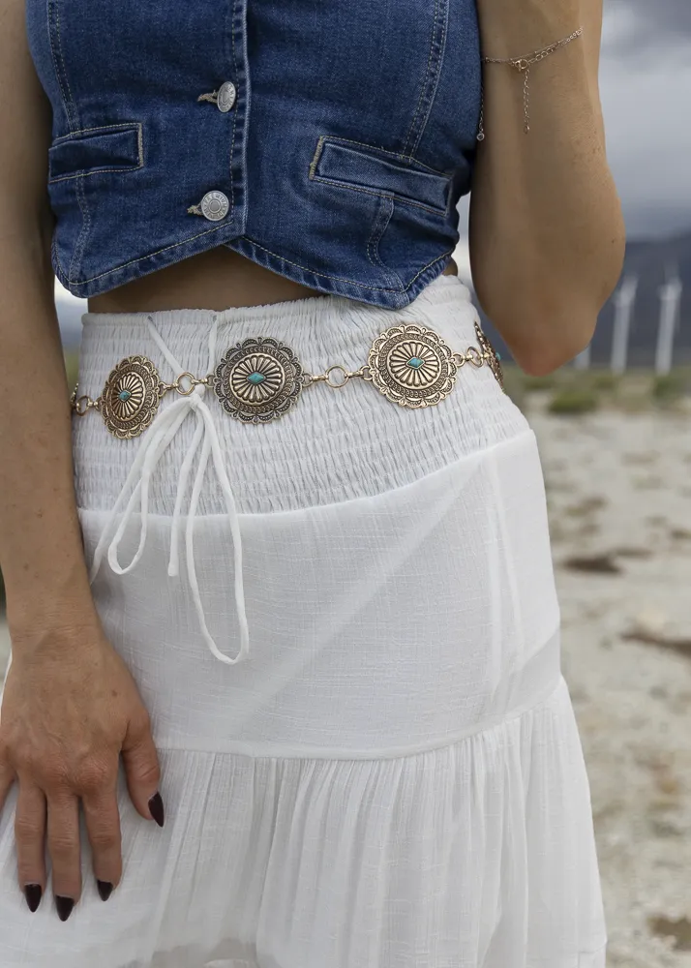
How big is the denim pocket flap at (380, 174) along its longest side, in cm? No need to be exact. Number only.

9

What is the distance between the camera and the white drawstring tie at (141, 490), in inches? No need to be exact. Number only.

37

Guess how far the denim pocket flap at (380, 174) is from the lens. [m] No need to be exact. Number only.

0.97

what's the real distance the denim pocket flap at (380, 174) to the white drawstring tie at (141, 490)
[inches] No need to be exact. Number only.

10

